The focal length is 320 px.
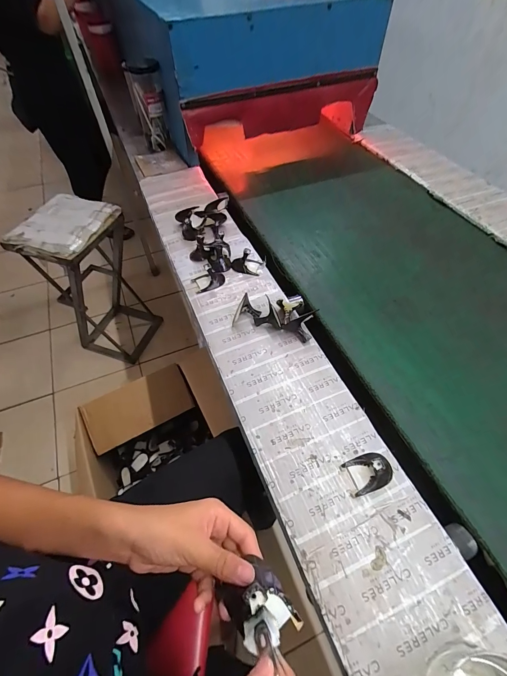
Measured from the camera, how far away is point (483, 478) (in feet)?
1.578

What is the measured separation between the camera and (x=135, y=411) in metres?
1.096

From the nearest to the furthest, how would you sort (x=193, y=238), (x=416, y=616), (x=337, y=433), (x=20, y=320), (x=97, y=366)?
(x=416, y=616) → (x=337, y=433) → (x=193, y=238) → (x=97, y=366) → (x=20, y=320)

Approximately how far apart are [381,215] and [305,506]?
2.613 feet

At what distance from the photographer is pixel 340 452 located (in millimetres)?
495

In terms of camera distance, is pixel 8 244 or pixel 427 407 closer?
pixel 427 407

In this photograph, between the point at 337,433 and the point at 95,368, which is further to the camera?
the point at 95,368

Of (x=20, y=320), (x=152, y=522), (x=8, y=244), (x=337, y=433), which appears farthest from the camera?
(x=20, y=320)

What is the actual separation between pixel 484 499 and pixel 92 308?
1813mm

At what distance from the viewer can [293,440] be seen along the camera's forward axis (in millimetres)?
506

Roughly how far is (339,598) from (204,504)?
225 millimetres

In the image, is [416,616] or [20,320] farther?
[20,320]

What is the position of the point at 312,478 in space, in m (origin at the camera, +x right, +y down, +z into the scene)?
(0.088, 0.209, 0.473)

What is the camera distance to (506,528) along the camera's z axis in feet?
1.461

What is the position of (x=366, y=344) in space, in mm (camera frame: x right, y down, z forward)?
(227, 13, 636)

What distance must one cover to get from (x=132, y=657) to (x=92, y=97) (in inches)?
74.41

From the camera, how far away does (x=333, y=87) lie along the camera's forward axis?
1.021 meters

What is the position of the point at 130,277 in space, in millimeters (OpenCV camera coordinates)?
(-710, -349, 1835)

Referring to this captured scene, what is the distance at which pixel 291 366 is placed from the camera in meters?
0.585

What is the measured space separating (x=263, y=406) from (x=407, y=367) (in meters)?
0.286

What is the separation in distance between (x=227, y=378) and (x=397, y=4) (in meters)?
2.198

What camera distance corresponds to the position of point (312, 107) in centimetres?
104.7

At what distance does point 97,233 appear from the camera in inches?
43.54
